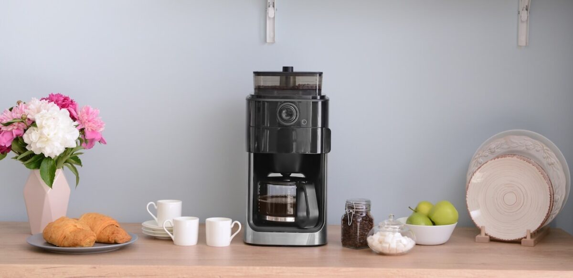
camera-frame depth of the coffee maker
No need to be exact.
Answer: 2.2 m
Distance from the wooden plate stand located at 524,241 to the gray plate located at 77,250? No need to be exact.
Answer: 1.1 m
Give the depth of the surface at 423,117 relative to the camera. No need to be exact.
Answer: 2.4 m
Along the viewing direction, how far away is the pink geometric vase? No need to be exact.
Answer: 2.2 m
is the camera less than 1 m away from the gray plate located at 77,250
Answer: no
